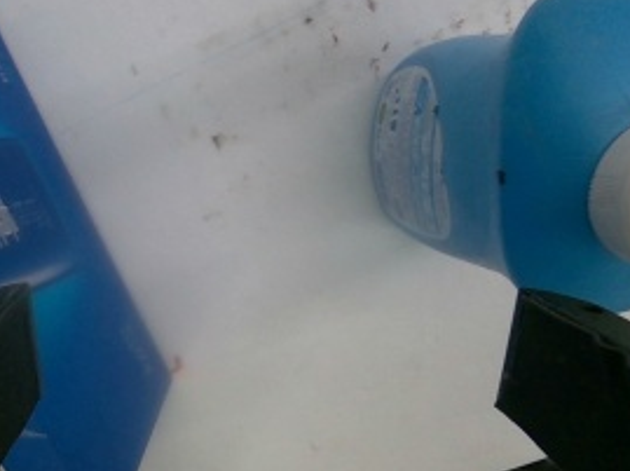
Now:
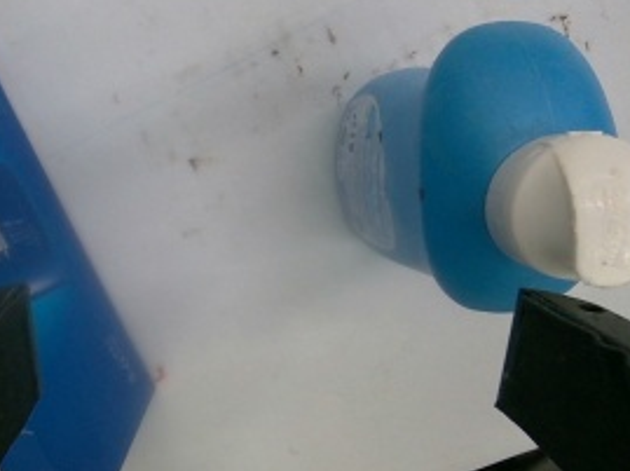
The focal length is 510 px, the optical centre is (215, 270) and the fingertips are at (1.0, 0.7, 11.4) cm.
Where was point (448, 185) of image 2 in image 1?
[540, 168]
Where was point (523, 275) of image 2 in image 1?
out of view
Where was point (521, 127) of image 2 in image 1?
out of view
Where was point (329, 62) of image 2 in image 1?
[367, 31]
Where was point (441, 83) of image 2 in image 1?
[531, 47]
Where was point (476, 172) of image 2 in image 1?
[578, 151]
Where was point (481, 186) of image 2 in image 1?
[584, 168]
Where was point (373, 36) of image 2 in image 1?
[416, 2]
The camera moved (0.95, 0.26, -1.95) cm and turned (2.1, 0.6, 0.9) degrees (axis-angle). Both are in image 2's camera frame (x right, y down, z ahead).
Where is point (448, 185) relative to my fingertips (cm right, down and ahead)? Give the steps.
Match in image 1: (540, 168)
Lens distortion: small
Without the rotation = (540, 168) rotated by (-2.1, -0.6, -0.9) degrees = (529, 183)
Disparity in x = 529 − 448 = 81 px
Pixels from centre = 529 − 215 = 314 px
Depth = (focal length × move right − pixels from centre × move ahead) ÷ disparity = (510 × 0.95 − 314 × (-1.95)) ÷ 81 = (484.5 − (-612.3)) ÷ 81 = 1096.8 ÷ 81 = 13.5 cm
Right of the camera = (x − centre x) × depth ÷ focal length = (448 − 215) × 13.5 ÷ 510 = 6.2 cm
Down from the camera = (y − centre y) × depth ÷ focal length = (185 − 270) × 13.5 ÷ 510 = -2.2 cm
From the fingertips = (right, down, depth) − fingertips = (6.2, -2.2, 13.5) − (1.0, 0.7, 11.4) = (5.2, -2.9, 2.1) cm
Would closing now pinch that exact spot? no
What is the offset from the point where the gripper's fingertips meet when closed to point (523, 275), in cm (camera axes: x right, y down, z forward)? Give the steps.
Match in image 1: out of view, so can't triangulate
Depth ≈ 13.4 cm
Right of the camera = (x − centre x) × depth ÷ focal length = (523 − 215) × 13.4 ÷ 510 = 8.1 cm
Down from the camera = (y − centre y) × depth ÷ focal length = (275 − 270) × 13.4 ÷ 510 = 0.1 cm
From the fingertips = (right, down, depth) − fingertips = (8.1, 0.1, 13.4) − (1.0, 0.7, 11.4) = (7.1, -0.6, 2.0) cm
Would closing now pinch that exact spot? no
